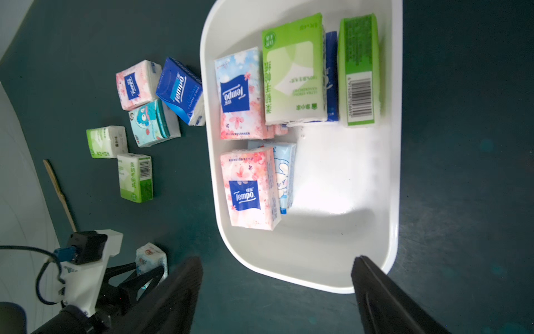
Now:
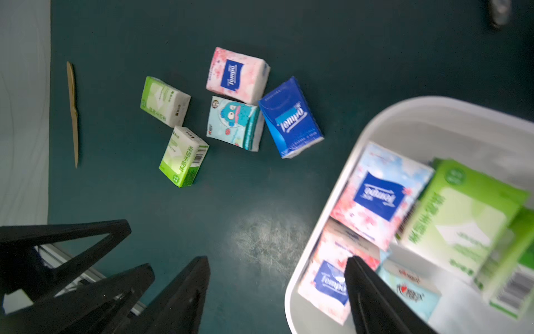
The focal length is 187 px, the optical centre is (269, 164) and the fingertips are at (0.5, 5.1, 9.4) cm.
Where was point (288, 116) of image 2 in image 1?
[175, 88]
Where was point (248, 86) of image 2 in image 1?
[144, 86]
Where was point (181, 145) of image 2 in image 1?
[125, 166]
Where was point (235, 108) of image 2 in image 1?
[144, 109]
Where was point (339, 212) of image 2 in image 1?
[222, 131]
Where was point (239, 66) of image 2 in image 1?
[132, 75]
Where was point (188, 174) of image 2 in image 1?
[142, 188]
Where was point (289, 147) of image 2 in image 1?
[188, 112]
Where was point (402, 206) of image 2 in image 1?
[250, 91]
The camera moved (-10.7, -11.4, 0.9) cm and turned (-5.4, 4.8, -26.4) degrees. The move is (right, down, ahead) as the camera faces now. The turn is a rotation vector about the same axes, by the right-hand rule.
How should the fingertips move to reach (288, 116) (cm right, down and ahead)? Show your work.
In image 1: (175, 88)
Lens distortion: small
With the camera's turn undone = (175, 88) rotated by (5.4, -4.8, 26.4) degrees = (202, 22)
Parallax in y = 22 - 116 = -94 px
Pixels from centre = 22 - 164 = -142 px
Depth = (focal length * move down - pixels from centre * move ahead) / parallax = (187 * (-11.4) - (-142) * 0.9) / (-94) = (-2131.8 - (-127.8)) / (-94) = -2004 / (-94) = 21.3 cm
Right of the camera ≈ 2.1 cm
Down from the camera ≈ -5.1 cm
Offset = (right, down, depth) - fingertips = (2.1, -5.1, 21.3) - (0.5, 5.1, 9.4) = (1.6, -10.2, 11.9) cm
Is that point where the fingertips would close? no
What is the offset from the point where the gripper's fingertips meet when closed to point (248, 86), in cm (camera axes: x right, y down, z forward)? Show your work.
In image 1: (144, 86)
Lens distortion: small
With the camera's turn undone = (144, 86) rotated by (5.4, -4.8, 26.4) degrees = (171, 2)
Parallax in y = 2 - 86 = -84 px
Pixels from centre = 2 - 164 = -162 px
Depth = (focal length * move down - pixels from centre * move ahead) / parallax = (187 * (-11.4) - (-162) * 0.9) / (-84) = (-2131.8 - (-145.8)) / (-84) = -1986 / (-84) = 23.6 cm
Right of the camera ≈ -2.7 cm
Down from the camera ≈ -9.1 cm
Offset = (right, down, depth) - fingertips = (-2.7, -9.1, 23.6) - (0.5, 5.1, 9.4) = (-3.2, -14.2, 14.2) cm
Is that point where the fingertips would close? no
